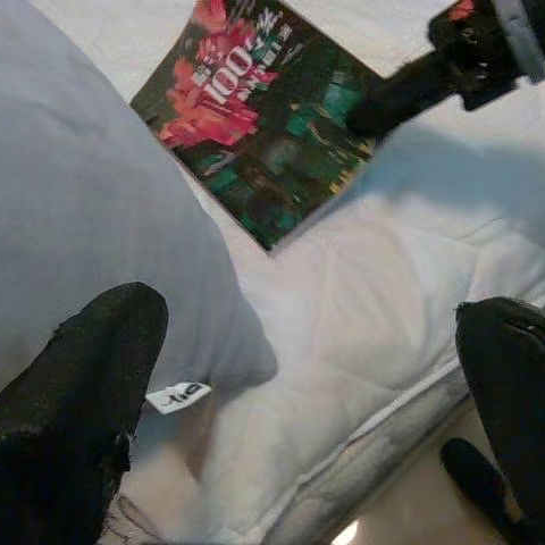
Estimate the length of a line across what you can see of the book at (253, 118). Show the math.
Physical size: about 14.1 cm
Endpoints: (203, 184), (320, 32)
Size in pixels = sqrt((320 - 203)^2 + (184 - 32)^2) = 192 px
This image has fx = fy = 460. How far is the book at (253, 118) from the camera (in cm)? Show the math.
Depth = focal length * physical size / size in pixels = 460 * 14.1 / 192 = 33.8 cm
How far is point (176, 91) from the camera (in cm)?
40.3
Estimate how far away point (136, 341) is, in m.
0.09
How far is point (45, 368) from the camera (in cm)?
6.8
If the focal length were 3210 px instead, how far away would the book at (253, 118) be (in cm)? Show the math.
Depth = focal length * physical size / size in pixels = 3210 * 14.1 / 192 = 235.7 cm
